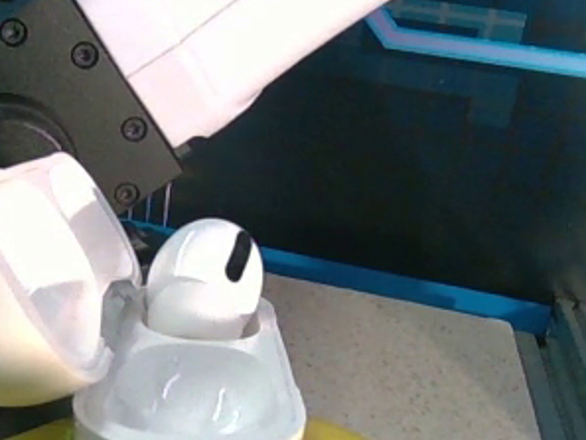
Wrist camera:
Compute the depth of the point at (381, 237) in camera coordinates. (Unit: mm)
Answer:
733
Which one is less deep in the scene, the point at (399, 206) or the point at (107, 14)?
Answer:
point at (107, 14)
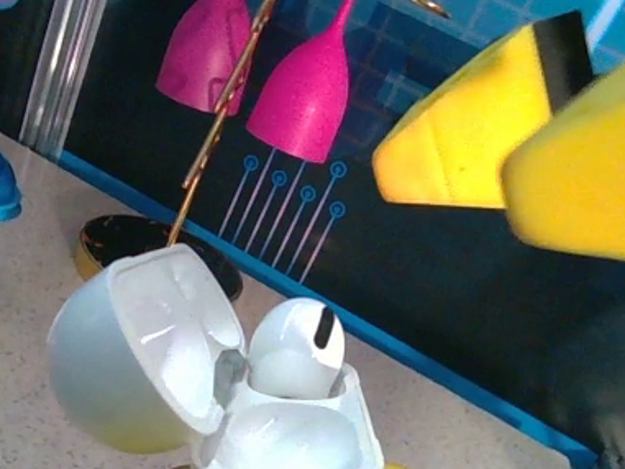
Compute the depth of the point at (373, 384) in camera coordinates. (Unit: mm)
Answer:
579
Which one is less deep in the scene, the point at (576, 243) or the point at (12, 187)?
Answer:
point at (576, 243)
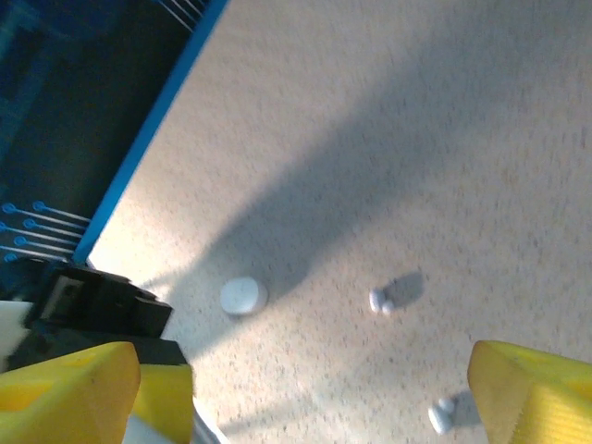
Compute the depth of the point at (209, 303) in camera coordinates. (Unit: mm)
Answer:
480
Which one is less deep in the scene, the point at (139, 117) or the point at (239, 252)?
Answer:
point at (239, 252)
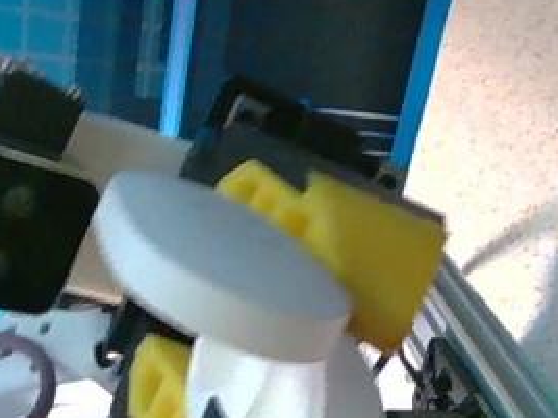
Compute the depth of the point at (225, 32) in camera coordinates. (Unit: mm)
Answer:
718
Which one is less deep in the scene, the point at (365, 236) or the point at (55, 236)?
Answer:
point at (365, 236)
